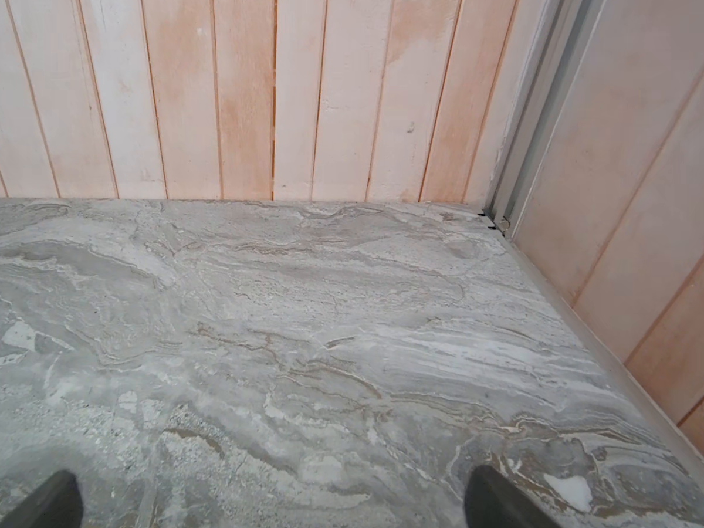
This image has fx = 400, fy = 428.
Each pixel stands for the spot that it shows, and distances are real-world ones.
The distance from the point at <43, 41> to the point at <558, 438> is 559 mm.
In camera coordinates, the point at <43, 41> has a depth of 364 mm.
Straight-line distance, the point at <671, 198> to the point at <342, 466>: 318 mm.
